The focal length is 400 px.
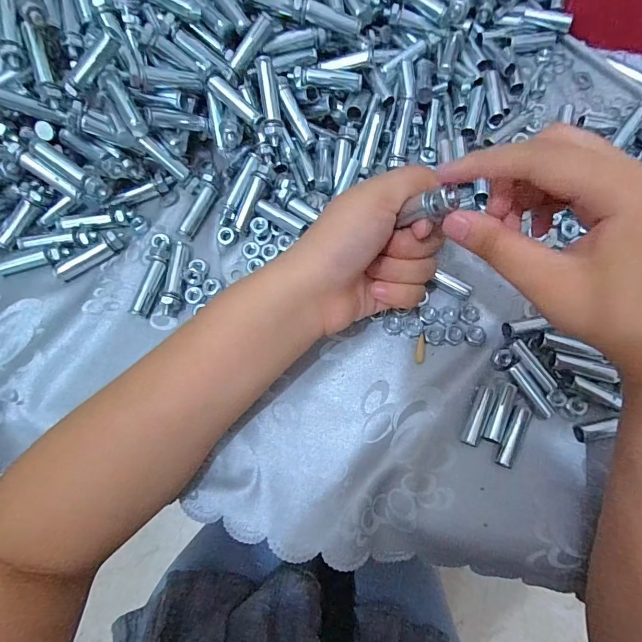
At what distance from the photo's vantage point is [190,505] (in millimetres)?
267

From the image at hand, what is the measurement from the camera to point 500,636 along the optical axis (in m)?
0.822

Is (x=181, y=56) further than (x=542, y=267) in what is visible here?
Yes

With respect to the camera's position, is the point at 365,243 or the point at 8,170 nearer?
the point at 365,243

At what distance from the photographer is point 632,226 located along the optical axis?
0.152 meters

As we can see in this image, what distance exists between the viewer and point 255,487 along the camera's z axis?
0.823ft

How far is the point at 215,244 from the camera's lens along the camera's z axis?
30.4 centimetres

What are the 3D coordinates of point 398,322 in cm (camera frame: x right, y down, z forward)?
(5.5, 0.2, 27.9)

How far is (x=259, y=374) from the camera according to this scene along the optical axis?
218mm

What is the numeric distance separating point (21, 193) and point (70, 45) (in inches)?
4.14

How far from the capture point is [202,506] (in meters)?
0.265

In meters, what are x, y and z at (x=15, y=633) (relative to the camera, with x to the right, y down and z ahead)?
(-0.145, 0.149, 0.188)

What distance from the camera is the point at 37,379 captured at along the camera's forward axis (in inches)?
10.82

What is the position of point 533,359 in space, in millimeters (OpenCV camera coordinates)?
(141, 26, 259)

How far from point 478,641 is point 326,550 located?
2.906 ft

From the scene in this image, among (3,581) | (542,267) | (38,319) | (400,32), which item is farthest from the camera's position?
(400,32)

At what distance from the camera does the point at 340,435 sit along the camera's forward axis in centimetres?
25.8

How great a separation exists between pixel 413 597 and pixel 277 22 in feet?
1.802

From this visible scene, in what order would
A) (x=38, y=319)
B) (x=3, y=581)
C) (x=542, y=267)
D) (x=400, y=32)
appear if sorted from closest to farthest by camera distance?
(x=542, y=267)
(x=3, y=581)
(x=38, y=319)
(x=400, y=32)

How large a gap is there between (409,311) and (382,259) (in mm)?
64

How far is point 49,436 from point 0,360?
9.7 centimetres

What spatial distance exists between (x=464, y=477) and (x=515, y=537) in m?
0.046
